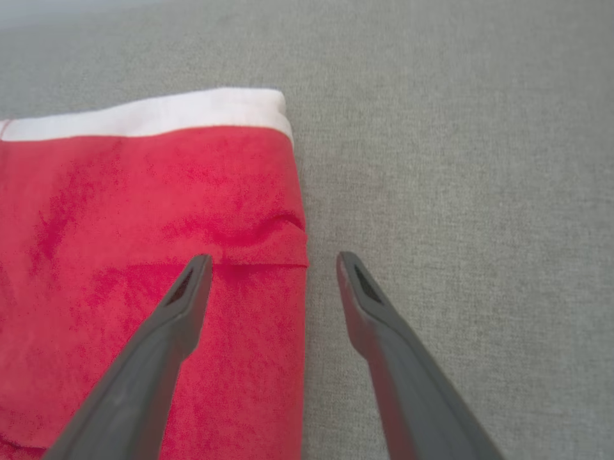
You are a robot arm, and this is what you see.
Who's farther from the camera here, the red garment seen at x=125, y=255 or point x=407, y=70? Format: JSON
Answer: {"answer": "point x=407, y=70"}
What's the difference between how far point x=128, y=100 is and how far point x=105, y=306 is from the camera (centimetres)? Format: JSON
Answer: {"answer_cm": 8.2}
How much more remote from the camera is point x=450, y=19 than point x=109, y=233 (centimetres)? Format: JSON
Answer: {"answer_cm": 6.3}
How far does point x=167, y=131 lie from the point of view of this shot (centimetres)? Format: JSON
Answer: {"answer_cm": 14.6}
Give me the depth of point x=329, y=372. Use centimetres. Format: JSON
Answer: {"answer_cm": 14.0}
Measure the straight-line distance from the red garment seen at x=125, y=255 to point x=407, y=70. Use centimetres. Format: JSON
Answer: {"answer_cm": 18.2}
